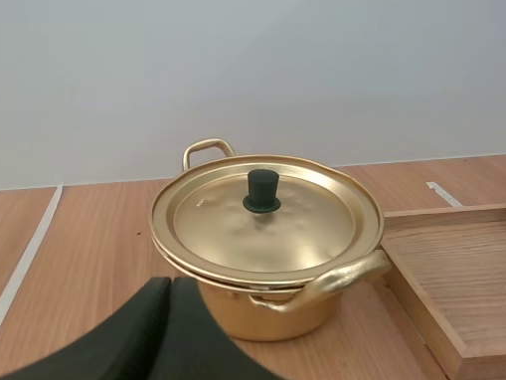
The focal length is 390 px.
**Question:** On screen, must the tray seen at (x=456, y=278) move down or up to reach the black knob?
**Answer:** up

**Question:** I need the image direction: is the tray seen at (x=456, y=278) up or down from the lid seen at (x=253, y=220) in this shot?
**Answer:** down

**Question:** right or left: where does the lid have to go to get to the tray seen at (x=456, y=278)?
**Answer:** right

